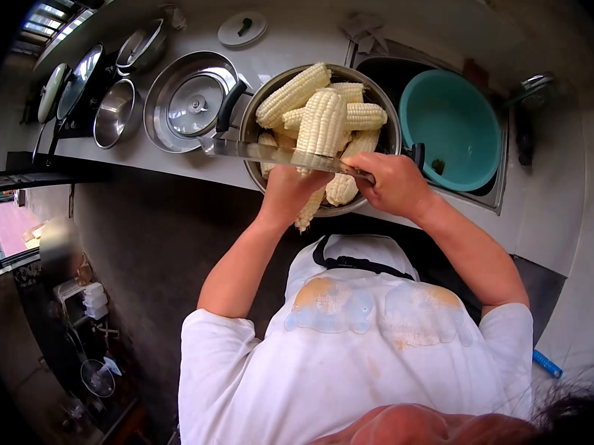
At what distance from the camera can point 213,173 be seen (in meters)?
0.585

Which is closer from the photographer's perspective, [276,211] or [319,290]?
[319,290]

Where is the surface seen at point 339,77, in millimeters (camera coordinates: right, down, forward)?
(79, -284, 371)

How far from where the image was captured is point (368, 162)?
25.5 centimetres

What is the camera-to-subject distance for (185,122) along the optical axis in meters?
0.530

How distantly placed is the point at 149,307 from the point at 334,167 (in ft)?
6.420

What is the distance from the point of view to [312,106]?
284mm

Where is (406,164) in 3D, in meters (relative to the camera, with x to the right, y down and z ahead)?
(0.135, -0.073, 0.252)

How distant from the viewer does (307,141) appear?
0.297 metres

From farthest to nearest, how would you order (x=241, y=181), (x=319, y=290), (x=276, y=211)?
(x=241, y=181) → (x=276, y=211) → (x=319, y=290)

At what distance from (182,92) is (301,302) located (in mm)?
629

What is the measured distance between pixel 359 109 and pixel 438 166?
17.36 inches

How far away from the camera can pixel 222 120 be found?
0.382 m

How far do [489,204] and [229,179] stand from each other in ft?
2.549

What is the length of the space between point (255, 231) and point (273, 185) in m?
0.067

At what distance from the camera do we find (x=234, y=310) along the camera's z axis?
313 mm

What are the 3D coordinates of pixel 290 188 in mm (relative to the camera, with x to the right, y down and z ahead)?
(-8, -44, 290)

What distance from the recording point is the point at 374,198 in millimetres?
276

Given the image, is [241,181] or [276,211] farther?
[241,181]

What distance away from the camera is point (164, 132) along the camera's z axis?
1.748ft

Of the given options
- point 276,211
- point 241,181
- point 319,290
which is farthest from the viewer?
point 241,181

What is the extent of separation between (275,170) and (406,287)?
0.242m
